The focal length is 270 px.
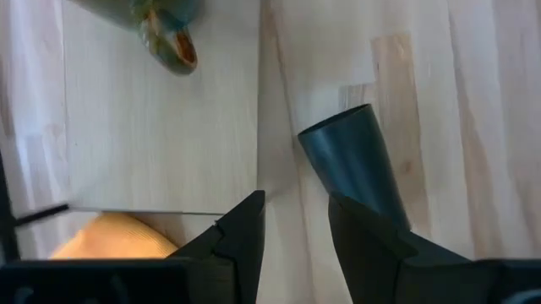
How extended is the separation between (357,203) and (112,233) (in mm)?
301

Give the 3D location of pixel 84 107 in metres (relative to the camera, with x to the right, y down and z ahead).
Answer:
(-0.192, -0.048, 0.277)

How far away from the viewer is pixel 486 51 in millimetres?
297

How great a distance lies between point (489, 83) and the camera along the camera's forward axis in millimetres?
298

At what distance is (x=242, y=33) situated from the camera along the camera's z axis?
0.867 feet

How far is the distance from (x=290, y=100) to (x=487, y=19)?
9.10 inches

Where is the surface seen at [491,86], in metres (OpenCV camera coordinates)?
(0.241, -0.075, 0.298)

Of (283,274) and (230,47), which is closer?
(230,47)

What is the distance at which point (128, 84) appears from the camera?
274 mm

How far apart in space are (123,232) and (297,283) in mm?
206

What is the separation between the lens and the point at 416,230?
311 mm

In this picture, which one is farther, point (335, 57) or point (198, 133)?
point (335, 57)

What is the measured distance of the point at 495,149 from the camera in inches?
11.87

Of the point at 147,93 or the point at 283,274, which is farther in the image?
the point at 283,274

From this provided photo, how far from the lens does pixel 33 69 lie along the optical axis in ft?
1.06

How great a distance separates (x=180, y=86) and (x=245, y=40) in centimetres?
7.9

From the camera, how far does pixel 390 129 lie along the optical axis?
30.6 centimetres

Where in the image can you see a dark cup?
(355,165)
